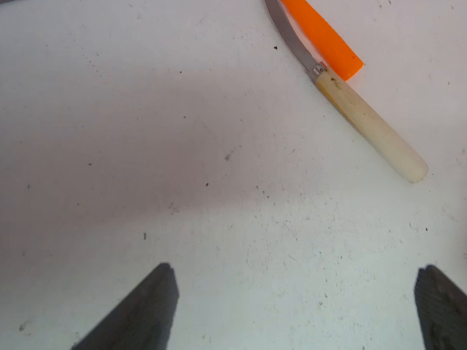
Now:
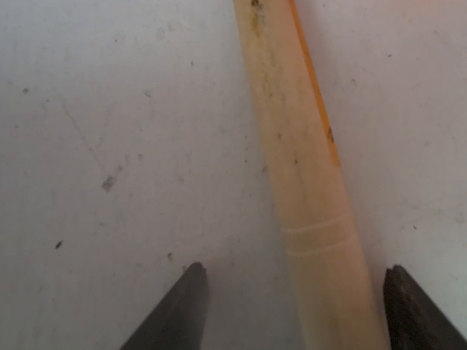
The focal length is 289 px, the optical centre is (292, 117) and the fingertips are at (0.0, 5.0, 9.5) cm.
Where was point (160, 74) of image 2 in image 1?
[246, 111]
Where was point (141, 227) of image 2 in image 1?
[243, 176]
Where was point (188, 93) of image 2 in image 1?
[258, 120]
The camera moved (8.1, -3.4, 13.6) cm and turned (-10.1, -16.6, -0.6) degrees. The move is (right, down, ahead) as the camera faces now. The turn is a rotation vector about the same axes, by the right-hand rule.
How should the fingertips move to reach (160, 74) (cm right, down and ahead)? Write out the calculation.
Match in image 1: (246, 111)
Lens distortion: small
With the camera's turn undone = (246, 111) rotated by (10.1, 16.6, 0.6) degrees = (331, 59)
Disparity in x = 331 - 160 = 171 px
Pixels from centre = 331 - 292 = 39 px
Depth = (focal length × move right - pixels from centre × move ahead) / disparity = (289 × 8.1 - 39 × 13.6) / 171 = (2340.9 - 530.4) / 171 = 1810.5 / 171 = 10.6 cm
Right of the camera = (x - centre x) × depth / focal length = (160 - 292) × 10.6 / 289 = -4.8 cm
Down from the camera = (y - centre y) × depth / focal length = (74 - 117) × 10.6 / 289 = -1.6 cm
Offset = (right, down, depth) - fingertips = (-4.8, -1.6, 10.6) - (0.0, 5.0, 9.5) = (-4.8, -6.6, 1.1) cm
Between the fingers? no
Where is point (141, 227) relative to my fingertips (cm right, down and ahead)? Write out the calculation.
Match in image 1: (243, 176)
Lens distortion: small
With the camera's turn undone = (243, 176) rotated by (10.1, 16.6, 0.6) degrees = (327, 124)
Disparity in x = 327 - 141 = 186 px
Pixels from centre = 327 - 292 = 35 px
Depth = (focal length × move right - pixels from centre × move ahead) / disparity = (289 × 8.1 - 35 × 13.6) / 186 = (2340.9 - 476) / 186 = 1864.9 / 186 = 10.0 cm
Right of the camera ≈ -5.2 cm
Down from the camera ≈ 3.6 cm
Offset = (right, down, depth) - fingertips = (-5.2, 3.6, 10.0) - (0.0, 5.0, 9.5) = (-5.2, -1.4, 0.5) cm
Between the fingers? no
